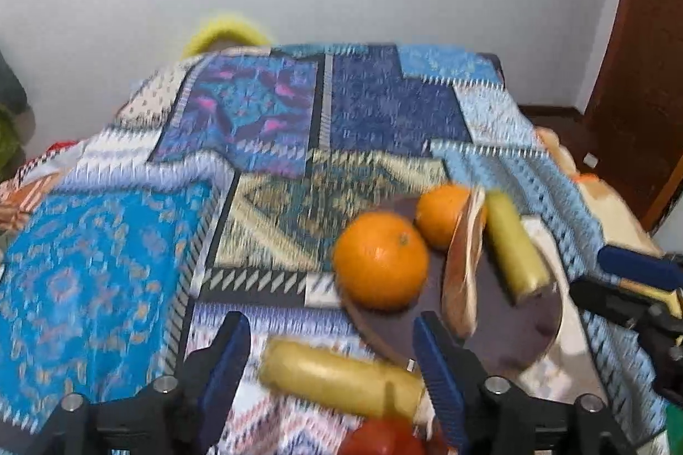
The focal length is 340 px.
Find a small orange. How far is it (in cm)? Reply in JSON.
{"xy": [380, 255], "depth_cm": 21.3}
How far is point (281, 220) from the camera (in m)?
0.311
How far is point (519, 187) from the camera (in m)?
0.362
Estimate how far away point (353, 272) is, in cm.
21.6
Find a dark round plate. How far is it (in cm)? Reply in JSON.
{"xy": [512, 337], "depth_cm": 22.7}
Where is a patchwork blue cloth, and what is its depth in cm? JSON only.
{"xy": [386, 111], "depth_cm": 45.9}
